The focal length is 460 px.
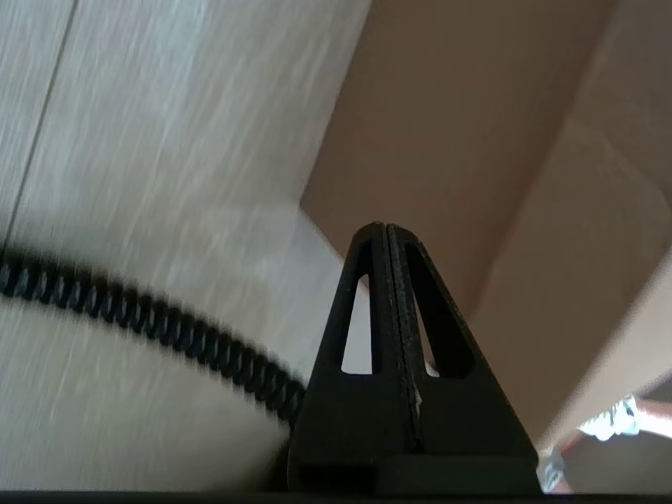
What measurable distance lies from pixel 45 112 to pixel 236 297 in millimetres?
148

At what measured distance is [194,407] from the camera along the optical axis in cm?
32.9

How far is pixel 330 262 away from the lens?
0.313m

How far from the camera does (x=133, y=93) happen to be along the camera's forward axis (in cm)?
17.6

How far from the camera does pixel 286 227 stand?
0.268 m

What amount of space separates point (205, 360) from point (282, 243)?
3.51 inches

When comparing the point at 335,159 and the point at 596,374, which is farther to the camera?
the point at 335,159

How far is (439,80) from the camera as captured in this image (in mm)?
182

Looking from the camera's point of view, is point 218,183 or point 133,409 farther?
point 133,409

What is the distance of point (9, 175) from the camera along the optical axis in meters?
0.170

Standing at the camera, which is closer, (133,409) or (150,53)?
(150,53)

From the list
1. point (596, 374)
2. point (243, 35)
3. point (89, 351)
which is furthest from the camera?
point (89, 351)

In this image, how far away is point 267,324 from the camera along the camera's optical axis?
31.5 centimetres

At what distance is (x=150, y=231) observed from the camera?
0.219 metres

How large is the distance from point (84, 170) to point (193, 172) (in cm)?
4.5

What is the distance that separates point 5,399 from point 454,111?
0.840ft

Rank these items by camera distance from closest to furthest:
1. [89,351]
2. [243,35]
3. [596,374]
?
[596,374] < [243,35] < [89,351]

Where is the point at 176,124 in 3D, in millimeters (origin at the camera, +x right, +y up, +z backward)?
(-67, 53, -193)

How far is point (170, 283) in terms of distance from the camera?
0.245m

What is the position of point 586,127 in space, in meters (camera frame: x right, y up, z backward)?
(0.076, 0.038, -0.136)

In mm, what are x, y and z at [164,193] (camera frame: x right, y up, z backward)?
(-79, 27, -210)

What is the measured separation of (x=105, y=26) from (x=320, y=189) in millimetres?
122

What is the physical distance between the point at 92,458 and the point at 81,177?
0.211 meters
